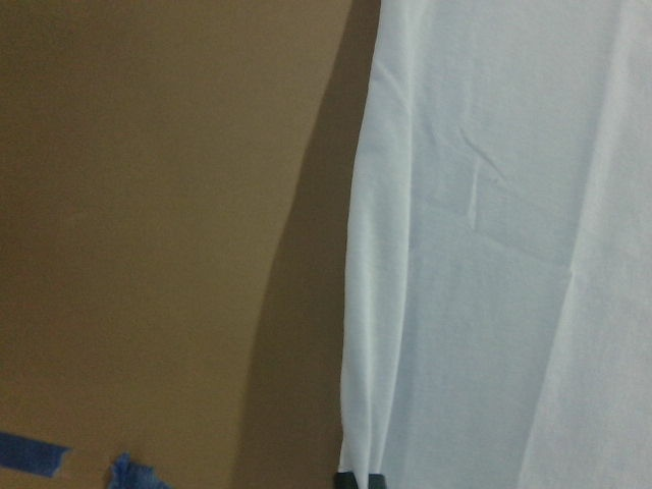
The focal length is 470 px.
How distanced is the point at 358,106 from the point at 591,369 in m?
0.169

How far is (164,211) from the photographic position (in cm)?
17.8

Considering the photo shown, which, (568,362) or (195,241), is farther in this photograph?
(568,362)

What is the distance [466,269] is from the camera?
8.47 inches

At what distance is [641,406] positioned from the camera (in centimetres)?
23.7

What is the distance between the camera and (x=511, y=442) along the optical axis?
213 millimetres

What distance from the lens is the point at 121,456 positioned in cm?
16.4

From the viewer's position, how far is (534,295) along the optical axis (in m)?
0.224

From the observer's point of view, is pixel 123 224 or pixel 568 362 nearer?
pixel 123 224

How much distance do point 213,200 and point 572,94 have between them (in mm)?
192

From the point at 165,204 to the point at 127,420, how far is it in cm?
7.8

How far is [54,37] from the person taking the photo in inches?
6.82

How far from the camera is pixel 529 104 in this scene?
0.237 m

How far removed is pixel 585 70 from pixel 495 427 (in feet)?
0.619

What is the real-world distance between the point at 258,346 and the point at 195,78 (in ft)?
0.355

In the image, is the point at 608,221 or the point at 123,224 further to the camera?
the point at 608,221

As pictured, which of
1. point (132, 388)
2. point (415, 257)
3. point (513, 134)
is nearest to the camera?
point (132, 388)

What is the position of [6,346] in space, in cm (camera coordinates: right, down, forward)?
(-10.7, 3.3, 15.7)

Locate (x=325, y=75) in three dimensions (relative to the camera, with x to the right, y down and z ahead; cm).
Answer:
(0.0, -7.4, 20.5)

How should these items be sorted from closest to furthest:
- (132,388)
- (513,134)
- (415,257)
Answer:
(132,388) < (415,257) < (513,134)

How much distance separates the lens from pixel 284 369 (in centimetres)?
18.5

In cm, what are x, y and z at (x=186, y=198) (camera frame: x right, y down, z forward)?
(-5.3, -1.9, 18.1)

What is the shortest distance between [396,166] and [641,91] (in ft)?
0.531
